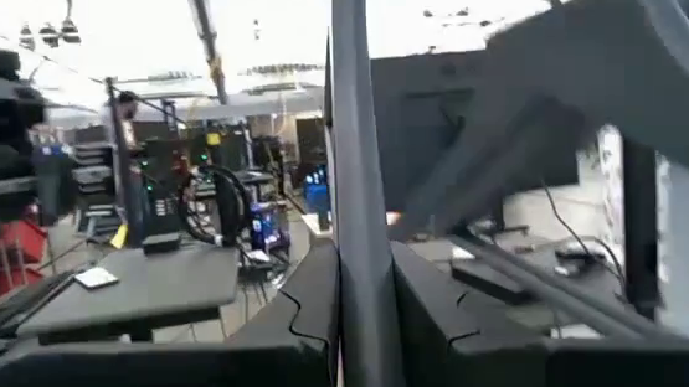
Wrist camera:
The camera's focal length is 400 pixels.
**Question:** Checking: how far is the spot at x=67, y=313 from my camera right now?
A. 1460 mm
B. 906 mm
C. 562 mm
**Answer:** B

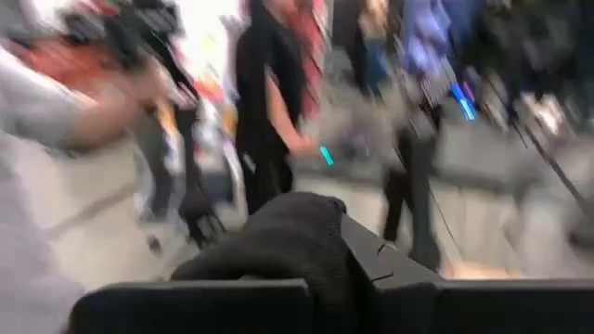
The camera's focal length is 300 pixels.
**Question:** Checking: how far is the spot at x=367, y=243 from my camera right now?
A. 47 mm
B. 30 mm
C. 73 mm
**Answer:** C

